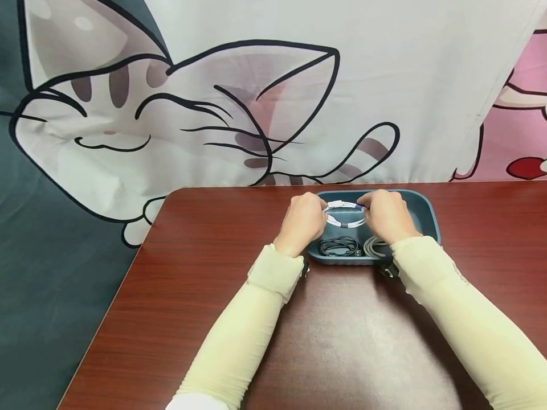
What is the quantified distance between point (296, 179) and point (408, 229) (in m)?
0.328

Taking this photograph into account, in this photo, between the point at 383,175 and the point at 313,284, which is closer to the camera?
the point at 313,284

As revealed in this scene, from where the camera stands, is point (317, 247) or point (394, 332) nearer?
point (394, 332)

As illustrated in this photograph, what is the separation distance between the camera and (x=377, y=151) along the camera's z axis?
52.1cm

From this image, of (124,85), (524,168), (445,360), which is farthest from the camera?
(524,168)

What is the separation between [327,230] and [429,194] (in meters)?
0.260

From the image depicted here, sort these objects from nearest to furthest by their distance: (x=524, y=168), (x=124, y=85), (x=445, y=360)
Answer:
(x=445, y=360), (x=124, y=85), (x=524, y=168)

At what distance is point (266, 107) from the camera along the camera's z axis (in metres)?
0.459

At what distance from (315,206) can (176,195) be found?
437 millimetres

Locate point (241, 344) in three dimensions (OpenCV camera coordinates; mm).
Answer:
(-37, 185, 324)

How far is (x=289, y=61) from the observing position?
0.385 m

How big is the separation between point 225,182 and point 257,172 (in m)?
0.098

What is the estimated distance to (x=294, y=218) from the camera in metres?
0.401

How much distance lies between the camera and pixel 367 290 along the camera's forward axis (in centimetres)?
45.9

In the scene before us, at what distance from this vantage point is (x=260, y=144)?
53.5 centimetres

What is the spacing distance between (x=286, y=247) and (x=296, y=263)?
2.8cm

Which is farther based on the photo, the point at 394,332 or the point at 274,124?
the point at 274,124

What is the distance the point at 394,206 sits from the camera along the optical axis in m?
0.372

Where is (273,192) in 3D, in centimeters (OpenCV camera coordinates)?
(0.2, -3.6, 67.4)

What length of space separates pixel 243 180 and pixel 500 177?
0.583 meters

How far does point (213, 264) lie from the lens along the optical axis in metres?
0.569

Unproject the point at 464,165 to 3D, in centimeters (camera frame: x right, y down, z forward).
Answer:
(40.4, -9.4, 51.4)

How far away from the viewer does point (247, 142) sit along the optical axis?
53.9 cm
